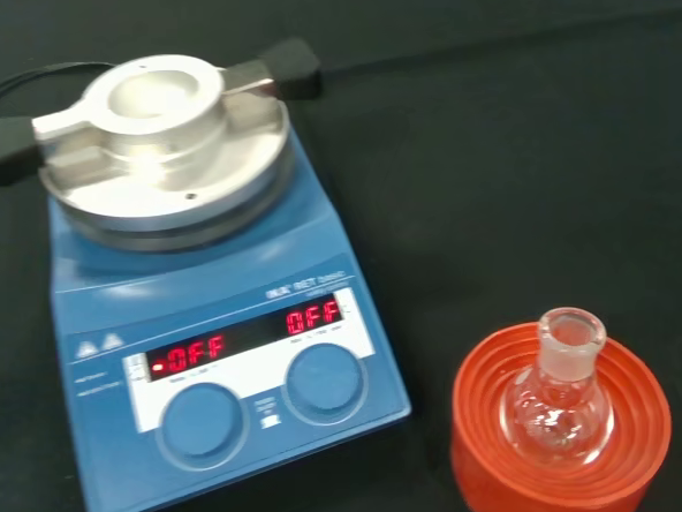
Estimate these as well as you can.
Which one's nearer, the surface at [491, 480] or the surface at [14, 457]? surface at [491, 480]
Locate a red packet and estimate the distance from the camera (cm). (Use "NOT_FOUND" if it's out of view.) NOT_FOUND
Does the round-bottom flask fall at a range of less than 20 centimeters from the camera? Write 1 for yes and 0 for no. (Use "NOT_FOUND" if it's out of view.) 0
